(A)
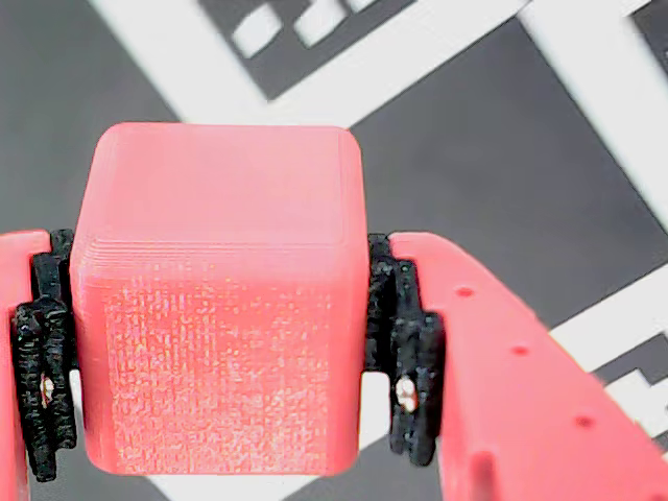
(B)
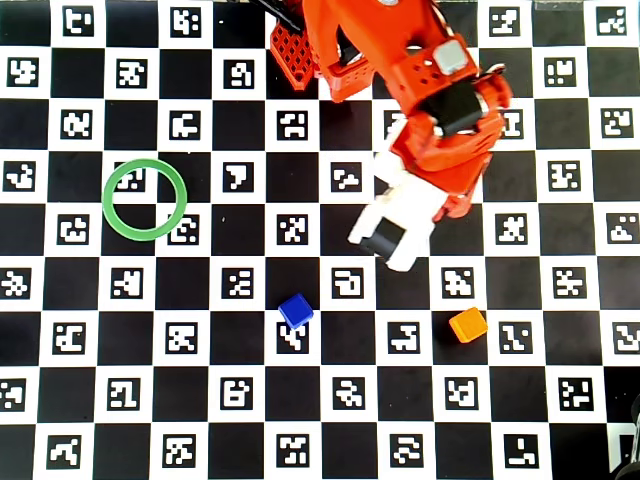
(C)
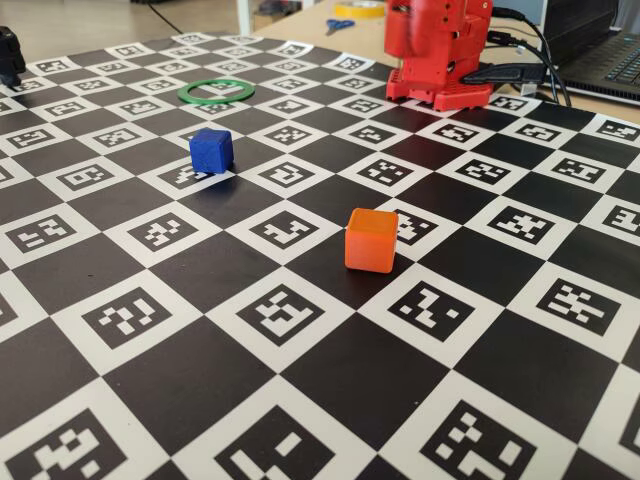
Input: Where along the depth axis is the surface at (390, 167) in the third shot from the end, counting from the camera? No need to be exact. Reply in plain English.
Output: About 23 cm from the camera.
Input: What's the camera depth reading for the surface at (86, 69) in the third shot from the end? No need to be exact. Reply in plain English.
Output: 22 cm.
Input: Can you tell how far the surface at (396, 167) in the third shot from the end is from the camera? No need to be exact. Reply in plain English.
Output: I'd estimate 23 cm.
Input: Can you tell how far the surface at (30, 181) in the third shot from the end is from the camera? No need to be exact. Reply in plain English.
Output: Around 24 cm.
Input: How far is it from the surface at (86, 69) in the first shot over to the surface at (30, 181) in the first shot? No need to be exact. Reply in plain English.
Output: approx 5 cm
